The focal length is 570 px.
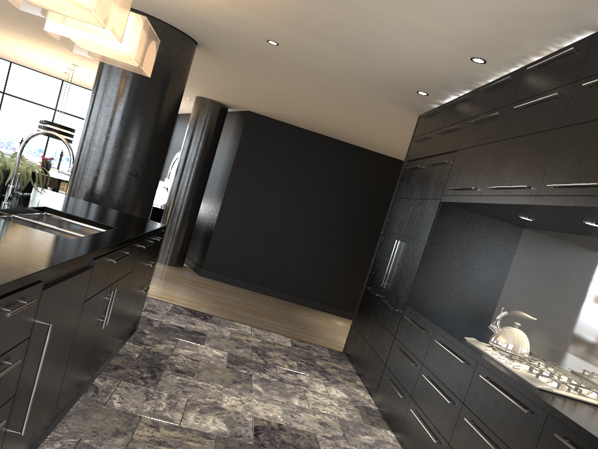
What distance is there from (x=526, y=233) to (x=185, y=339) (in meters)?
2.76

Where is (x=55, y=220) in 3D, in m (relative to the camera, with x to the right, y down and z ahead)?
(-1.41, -0.02, 3.31)

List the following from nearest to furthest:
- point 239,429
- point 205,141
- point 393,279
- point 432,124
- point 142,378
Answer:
point 239,429 → point 142,378 → point 393,279 → point 432,124 → point 205,141

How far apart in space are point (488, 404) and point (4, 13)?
741 cm

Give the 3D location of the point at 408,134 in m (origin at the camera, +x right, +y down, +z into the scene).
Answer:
(1.33, -1.08, 7.10)

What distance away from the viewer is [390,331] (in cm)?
455

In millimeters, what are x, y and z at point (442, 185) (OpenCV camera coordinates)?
(1092, -294, 4453)

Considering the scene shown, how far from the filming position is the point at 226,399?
351 centimetres

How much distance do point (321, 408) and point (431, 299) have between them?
4.01 ft

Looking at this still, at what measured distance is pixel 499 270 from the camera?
4441mm

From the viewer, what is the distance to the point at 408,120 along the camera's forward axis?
632 cm

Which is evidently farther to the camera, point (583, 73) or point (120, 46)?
point (120, 46)

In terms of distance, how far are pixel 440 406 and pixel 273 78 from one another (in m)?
4.17

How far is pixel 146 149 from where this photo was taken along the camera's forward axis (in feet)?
18.0

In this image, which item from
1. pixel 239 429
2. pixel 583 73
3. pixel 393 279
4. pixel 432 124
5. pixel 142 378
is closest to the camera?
pixel 583 73

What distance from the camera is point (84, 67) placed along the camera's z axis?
1013 centimetres

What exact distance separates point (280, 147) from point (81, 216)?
6.07m

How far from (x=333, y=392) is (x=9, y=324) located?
3.13 metres

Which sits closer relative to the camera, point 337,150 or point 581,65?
point 581,65

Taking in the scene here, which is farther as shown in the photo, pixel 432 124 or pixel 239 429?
pixel 432 124

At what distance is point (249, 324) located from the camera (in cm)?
684

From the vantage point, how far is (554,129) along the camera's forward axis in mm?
2992

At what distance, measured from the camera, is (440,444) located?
307cm
